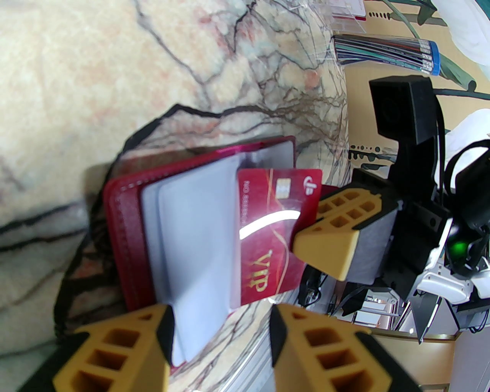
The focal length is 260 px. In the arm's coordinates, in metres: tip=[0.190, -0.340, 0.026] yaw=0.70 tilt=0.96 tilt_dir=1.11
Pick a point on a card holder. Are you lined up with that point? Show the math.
Card holder: pixel (118, 229)
Spot straight below the gripper: (187, 297)
Gap right in the image ≈ -0.028 m
Gap up in the image ≈ 0.037 m
Image right, in the arm's axes = (cos(yaw), sin(yaw)) = (cos(0.70), sin(0.70)) = (0.765, 0.644)
Image up, in the arm's axes = (-sin(yaw), cos(yaw)) = (-0.644, 0.765)
Move = gap right · image right + gap up · image up = -0.028 · (0.765, 0.644) + 0.037 · (-0.644, 0.765) = (-0.045, 0.010) m
Goal = tip + move = (0.190, -0.340) + (-0.045, 0.010) = (0.145, -0.330) m
Distance to move = √((-0.045)² + 0.010²) = 0.046 m
Lined up (within 0.02 m)? 0.046 ≥ 0.02, so no
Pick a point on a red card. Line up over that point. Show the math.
Red card: pixel (268, 229)
Spot straight below the gripper: (187, 297)
Gap right in the image ≈ 0.056 m
Gap up in the image ≈ 0.018 m
Image right, in the arm's axes = (cos(yaw), sin(yaw)) = (cos(0.70), sin(0.70)) = (0.765, 0.644)
Image up, in the arm's axes = (-sin(yaw), cos(yaw)) = (-0.644, 0.765)
Move = gap right · image right + gap up · image up = 0.056 · (0.765, 0.644) + 0.018 · (-0.644, 0.765) = (0.031, 0.050) m
Goal = tip + move = (0.190, -0.340) + (0.031, 0.050) = (0.221, -0.290) m
Distance to move = √(0.031² + 0.050²) = 0.059 m
Lined up to begin with (within 0.02 m)? 0.059 ≥ 0.02, so no
